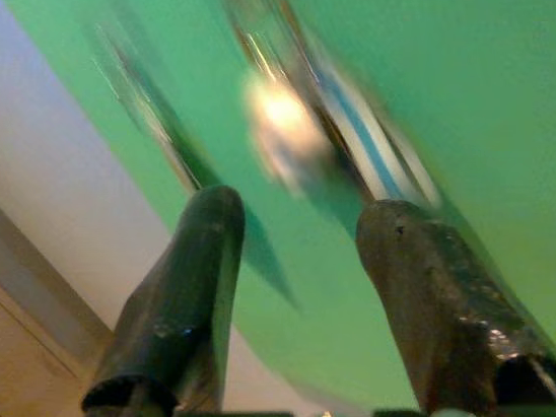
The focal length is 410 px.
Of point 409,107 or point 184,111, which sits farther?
point 184,111

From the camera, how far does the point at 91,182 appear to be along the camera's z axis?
35.1 centimetres

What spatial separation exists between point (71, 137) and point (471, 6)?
301 millimetres

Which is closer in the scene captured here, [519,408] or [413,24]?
[519,408]

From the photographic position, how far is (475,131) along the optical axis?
108 mm

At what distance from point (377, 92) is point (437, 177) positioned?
0.030m

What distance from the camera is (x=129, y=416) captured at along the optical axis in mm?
61

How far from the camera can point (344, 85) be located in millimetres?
123

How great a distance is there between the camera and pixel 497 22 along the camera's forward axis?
0.093 meters

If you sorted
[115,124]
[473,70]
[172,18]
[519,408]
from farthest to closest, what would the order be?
[115,124], [172,18], [473,70], [519,408]

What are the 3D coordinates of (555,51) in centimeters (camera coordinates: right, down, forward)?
(6.1, -3.4, 9.0)

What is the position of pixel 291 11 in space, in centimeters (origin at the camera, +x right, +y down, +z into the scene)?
(0.4, -5.8, 12.0)

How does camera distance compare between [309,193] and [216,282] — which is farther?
[309,193]

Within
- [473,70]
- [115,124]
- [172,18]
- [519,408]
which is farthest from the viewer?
[115,124]

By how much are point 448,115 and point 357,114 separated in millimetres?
26

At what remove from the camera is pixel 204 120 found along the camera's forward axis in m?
0.176

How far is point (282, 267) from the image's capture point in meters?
0.208

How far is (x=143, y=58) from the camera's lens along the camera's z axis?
0.587ft

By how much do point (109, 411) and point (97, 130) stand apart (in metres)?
0.228

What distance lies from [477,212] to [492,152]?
2.0 centimetres

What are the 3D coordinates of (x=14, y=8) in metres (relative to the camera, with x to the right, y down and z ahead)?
(-0.154, -0.117, 0.234)

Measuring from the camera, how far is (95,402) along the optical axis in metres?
0.065

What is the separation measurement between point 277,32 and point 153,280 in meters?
0.091
